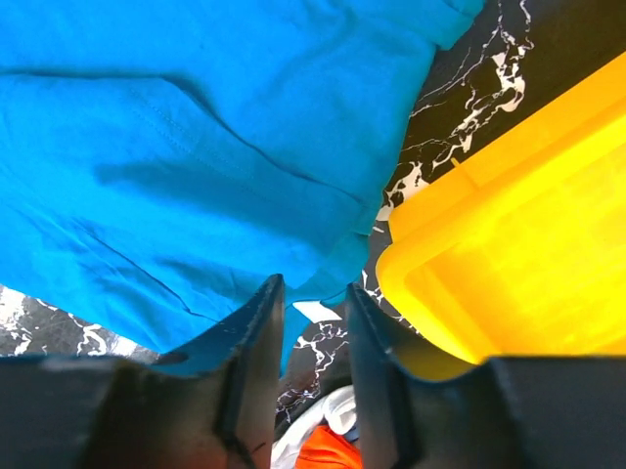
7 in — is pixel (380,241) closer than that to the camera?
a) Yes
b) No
b
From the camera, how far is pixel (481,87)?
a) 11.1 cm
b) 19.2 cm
b
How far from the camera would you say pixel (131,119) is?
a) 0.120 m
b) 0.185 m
b
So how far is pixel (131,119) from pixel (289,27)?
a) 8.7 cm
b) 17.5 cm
a
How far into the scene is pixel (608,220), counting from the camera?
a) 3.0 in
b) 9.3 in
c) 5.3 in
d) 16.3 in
b
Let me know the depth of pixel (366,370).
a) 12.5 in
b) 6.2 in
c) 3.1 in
c
